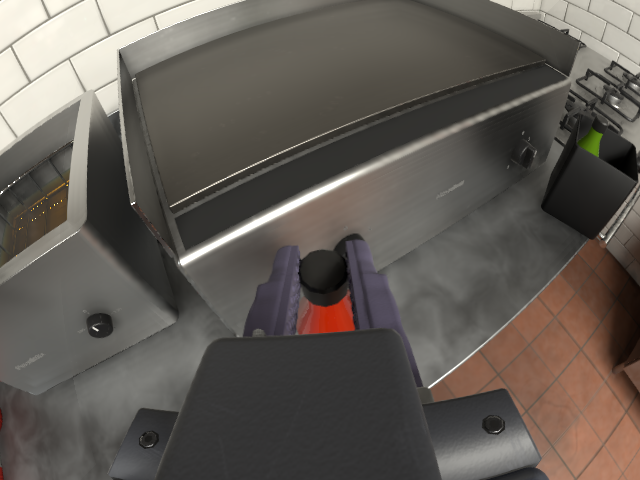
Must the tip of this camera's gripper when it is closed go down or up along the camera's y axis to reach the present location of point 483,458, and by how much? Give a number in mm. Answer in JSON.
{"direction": "down", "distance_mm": 28}

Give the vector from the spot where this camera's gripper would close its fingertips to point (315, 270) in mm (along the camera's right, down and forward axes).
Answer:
(-4, 5, -18)

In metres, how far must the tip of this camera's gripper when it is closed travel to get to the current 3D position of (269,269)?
0.116

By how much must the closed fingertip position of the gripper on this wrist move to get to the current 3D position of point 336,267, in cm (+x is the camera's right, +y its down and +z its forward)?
(0.6, 0.4, -1.8)

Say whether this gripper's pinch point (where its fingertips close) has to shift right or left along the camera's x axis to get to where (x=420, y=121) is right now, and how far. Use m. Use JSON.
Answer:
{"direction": "right", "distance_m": 0.092}

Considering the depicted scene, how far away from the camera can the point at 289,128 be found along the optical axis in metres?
0.279

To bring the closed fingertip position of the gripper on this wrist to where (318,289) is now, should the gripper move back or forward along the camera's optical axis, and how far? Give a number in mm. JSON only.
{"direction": "back", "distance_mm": 23}

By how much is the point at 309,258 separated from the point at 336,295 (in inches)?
0.84

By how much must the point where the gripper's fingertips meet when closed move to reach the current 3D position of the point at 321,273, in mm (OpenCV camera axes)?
(-1, 6, -19)

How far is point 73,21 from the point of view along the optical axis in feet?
1.403

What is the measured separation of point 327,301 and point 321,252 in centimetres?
2.3

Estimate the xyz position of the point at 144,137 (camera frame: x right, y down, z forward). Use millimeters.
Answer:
(-195, -114, 321)

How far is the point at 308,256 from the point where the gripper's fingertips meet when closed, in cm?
1.5

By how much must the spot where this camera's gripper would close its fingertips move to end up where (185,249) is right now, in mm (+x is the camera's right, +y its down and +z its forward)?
(-98, -2, 56)

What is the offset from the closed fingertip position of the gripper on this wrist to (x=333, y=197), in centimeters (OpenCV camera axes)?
(0.9, -4.2, 8.9)

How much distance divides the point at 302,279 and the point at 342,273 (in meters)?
0.018

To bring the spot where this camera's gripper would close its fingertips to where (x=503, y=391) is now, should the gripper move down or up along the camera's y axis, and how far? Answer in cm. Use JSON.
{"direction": "down", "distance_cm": 2.2}

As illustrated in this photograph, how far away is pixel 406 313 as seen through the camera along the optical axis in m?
0.360

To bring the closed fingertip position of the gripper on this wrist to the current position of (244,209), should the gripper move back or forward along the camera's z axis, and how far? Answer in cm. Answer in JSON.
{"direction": "forward", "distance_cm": 7.3}

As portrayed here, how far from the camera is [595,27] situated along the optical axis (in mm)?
853
